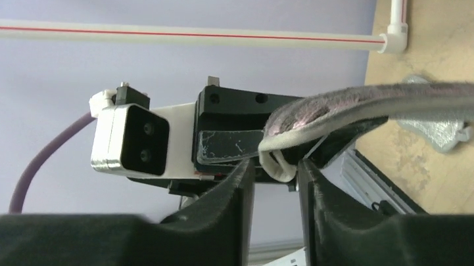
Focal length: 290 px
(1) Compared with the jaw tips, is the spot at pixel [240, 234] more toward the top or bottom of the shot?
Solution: bottom
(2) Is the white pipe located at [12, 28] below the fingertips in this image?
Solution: no
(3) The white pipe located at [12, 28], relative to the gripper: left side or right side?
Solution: left
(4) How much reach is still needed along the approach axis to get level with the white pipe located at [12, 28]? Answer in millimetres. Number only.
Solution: 240
